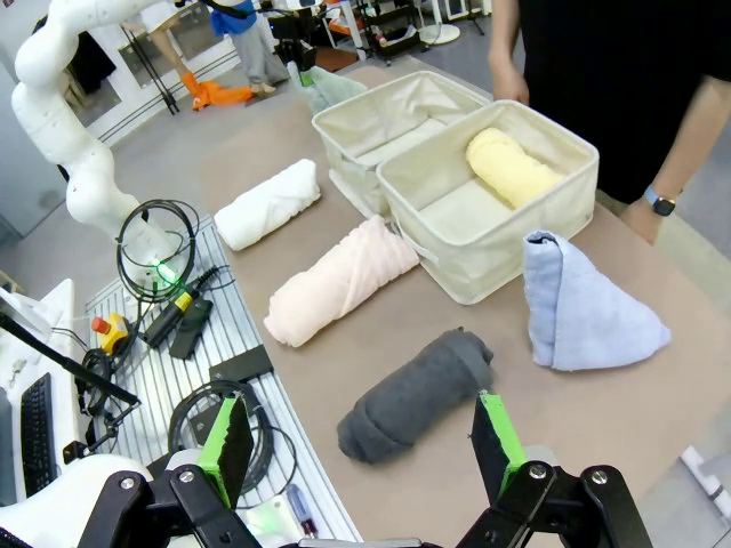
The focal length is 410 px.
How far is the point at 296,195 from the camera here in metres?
0.755

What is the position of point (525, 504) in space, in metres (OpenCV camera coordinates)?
(0.038, 0.053, 0.083)

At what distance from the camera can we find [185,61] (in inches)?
136.00

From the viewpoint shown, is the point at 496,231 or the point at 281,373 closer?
the point at 496,231

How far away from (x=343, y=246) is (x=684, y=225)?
174.8 centimetres

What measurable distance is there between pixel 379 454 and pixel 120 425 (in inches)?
27.29

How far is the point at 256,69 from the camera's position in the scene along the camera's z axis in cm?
287.2

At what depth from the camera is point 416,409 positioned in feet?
1.494

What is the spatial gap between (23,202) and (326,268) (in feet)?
14.698

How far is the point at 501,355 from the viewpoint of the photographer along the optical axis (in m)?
0.530

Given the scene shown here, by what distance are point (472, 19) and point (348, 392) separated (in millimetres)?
3702

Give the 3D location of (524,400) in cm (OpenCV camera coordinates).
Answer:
(20.3, 15.1, 48.7)

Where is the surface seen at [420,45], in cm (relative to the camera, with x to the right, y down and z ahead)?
(43.9, -189.7, 291.5)

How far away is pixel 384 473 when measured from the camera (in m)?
0.484

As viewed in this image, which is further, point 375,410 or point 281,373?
point 281,373

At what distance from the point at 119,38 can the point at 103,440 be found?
3.945 m

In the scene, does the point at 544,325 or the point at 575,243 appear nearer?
the point at 544,325

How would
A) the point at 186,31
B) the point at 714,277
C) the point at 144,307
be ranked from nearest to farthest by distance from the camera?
the point at 144,307 < the point at 714,277 < the point at 186,31

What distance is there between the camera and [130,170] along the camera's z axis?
3115mm

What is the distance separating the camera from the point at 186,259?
1.005 meters

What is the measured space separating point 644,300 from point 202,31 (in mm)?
4297

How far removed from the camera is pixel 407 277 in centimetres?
64.3

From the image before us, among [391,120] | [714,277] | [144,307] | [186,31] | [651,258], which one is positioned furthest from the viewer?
[186,31]
